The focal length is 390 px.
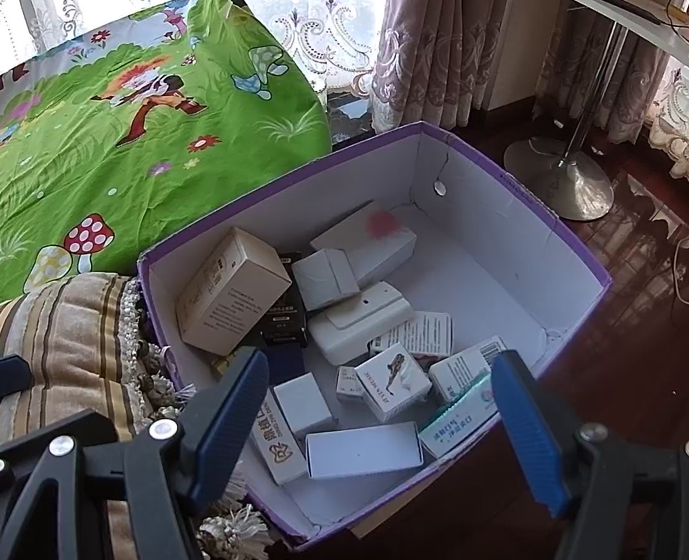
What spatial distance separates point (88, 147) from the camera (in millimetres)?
382

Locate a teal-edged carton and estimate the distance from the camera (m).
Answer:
(455, 414), 0.251 m

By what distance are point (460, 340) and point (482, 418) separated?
0.375ft

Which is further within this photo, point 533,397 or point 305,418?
point 305,418

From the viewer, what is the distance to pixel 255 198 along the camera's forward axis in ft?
1.022

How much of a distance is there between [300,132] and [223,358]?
0.226m

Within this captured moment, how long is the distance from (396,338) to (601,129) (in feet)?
5.018

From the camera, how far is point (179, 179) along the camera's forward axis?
0.334 meters

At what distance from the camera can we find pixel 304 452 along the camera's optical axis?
0.282m

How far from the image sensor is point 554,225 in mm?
286

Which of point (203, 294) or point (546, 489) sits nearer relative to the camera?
point (546, 489)

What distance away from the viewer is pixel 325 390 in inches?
12.59

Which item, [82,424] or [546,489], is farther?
[82,424]

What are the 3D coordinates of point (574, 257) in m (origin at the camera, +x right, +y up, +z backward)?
(0.190, 0.016, -0.280)

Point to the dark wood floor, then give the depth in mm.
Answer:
[651, 299], 920 mm

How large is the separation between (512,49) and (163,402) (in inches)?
55.00

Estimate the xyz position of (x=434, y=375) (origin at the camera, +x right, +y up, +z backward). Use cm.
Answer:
(7.1, -7.7, -29.6)

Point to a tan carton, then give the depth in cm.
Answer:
[229, 292], 29.4 cm

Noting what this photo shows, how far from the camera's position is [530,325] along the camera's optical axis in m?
0.356

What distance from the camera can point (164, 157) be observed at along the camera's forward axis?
1.164 feet
